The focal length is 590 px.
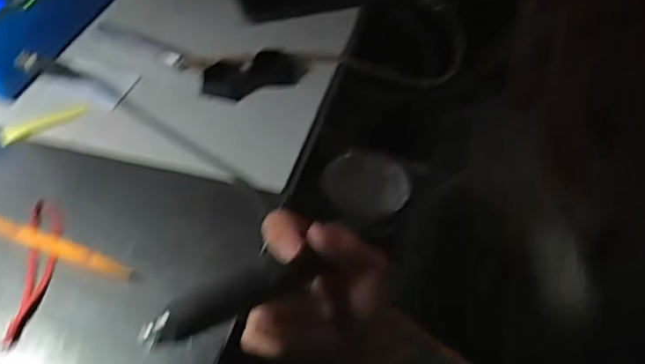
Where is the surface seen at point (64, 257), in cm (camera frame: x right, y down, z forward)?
(-16.9, 5.0, 37.1)

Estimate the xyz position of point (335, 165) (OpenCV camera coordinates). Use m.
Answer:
(0.012, -0.017, 0.606)

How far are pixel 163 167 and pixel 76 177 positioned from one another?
2.73 inches

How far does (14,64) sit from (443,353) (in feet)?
1.413

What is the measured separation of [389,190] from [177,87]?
22.8 centimetres

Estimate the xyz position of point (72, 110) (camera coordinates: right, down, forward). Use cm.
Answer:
(-21.8, -6.2, 49.5)

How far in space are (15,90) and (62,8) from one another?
117 millimetres

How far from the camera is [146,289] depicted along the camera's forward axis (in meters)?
0.369

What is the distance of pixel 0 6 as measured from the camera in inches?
20.01

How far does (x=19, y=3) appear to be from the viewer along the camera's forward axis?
52.8 centimetres

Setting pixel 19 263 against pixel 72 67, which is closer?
pixel 19 263

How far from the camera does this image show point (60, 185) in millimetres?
442

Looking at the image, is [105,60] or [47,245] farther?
[105,60]

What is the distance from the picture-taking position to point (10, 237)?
384 millimetres

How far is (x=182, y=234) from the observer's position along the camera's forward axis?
0.412m

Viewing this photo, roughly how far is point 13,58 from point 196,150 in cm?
20.8

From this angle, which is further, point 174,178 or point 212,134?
point 212,134

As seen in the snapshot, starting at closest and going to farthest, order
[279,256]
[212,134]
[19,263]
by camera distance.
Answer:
[279,256] → [19,263] → [212,134]

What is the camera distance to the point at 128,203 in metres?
0.435

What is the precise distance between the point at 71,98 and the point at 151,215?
0.533ft

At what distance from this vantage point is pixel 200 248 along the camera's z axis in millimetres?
402

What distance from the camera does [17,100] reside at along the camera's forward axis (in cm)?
50.4

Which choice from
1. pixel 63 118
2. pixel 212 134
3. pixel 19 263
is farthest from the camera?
pixel 212 134
